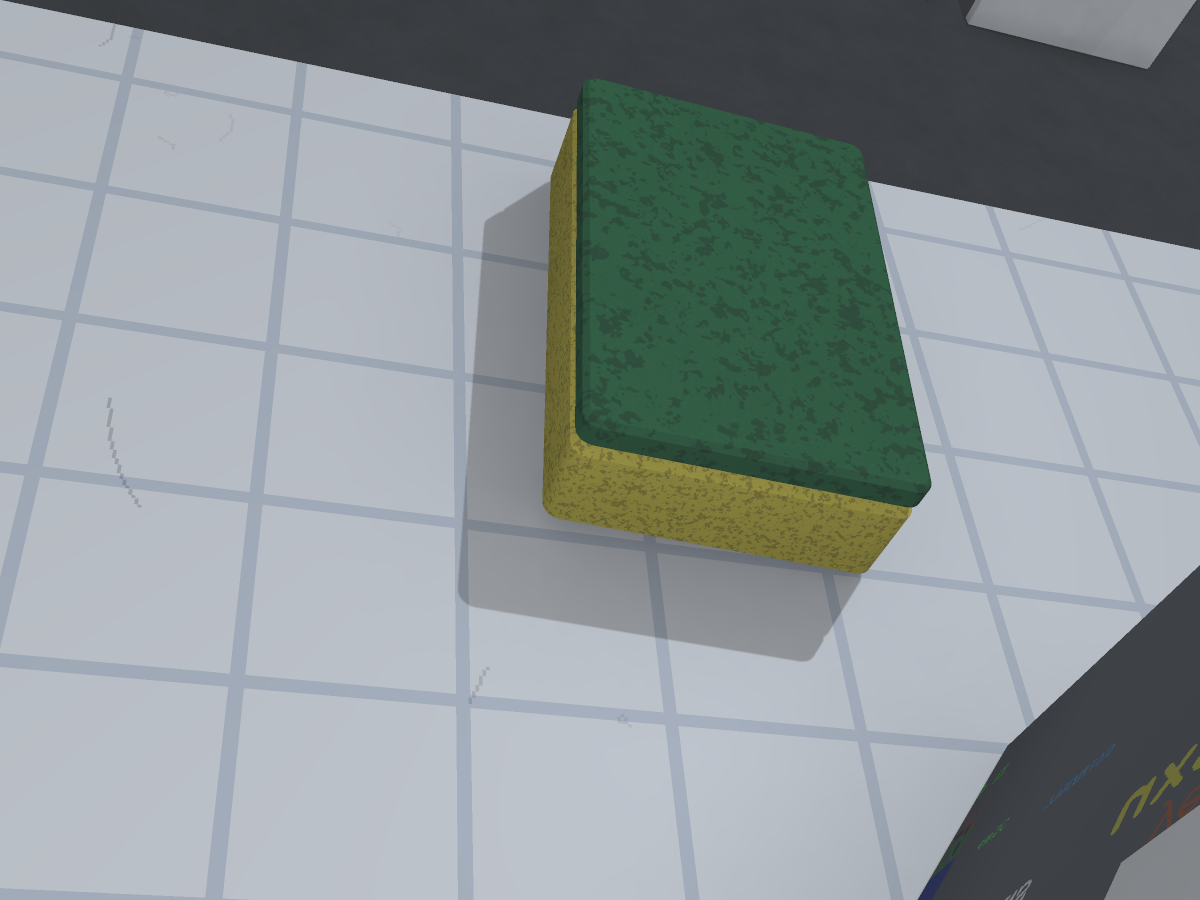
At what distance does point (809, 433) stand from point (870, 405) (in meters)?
0.015

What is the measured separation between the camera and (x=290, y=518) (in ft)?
0.713

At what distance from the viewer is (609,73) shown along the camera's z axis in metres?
1.463

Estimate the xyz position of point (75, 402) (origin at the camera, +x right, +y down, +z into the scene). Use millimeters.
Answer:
(-82, -7, 219)

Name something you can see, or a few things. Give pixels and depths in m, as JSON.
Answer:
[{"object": "sponge", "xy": [723, 337], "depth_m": 0.235}]

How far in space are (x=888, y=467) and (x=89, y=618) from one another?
0.124 metres

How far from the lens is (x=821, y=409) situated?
23.1 centimetres

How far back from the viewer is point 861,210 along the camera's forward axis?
0.271m

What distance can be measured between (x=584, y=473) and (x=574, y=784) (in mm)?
49

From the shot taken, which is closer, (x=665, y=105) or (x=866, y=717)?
(x=866, y=717)

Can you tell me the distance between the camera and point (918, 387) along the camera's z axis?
28.4 centimetres

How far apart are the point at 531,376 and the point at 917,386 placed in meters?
0.083

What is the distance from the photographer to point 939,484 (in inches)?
10.52

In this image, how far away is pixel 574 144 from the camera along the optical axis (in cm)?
27.0

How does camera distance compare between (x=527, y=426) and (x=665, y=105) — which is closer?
(x=527, y=426)

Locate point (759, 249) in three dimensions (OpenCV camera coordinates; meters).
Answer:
(0.029, -0.036, 0.253)

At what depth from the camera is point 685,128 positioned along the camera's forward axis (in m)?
0.271

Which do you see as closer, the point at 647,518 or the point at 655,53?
the point at 647,518
